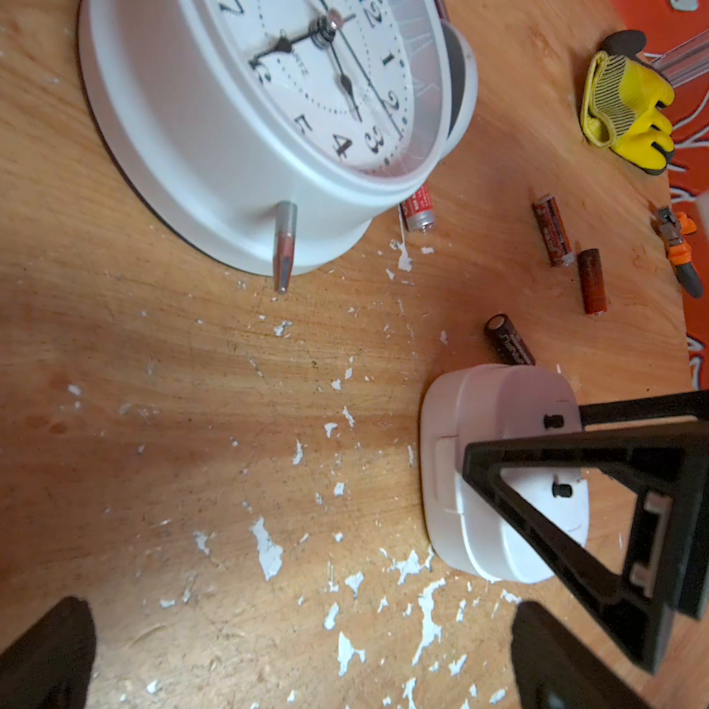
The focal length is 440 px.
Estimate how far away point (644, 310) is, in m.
0.45
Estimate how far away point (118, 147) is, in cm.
12.7
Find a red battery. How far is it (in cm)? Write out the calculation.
Location: (558, 244)
Endpoints: (542, 197), (565, 265)
Span in pixels = sqrt((565 - 542)^2 + (265 - 197)^2) = 72 px
Real span ≈ 4.8 cm
Distance from the camera = focal length * real span / span in pixels = 440 * 4.8 / 72 = 29.3 cm
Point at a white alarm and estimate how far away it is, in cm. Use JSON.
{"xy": [272, 111], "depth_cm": 10.3}
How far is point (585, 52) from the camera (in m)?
0.42
